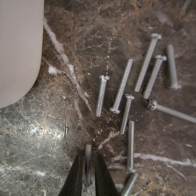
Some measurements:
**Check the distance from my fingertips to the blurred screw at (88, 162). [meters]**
0.010 m

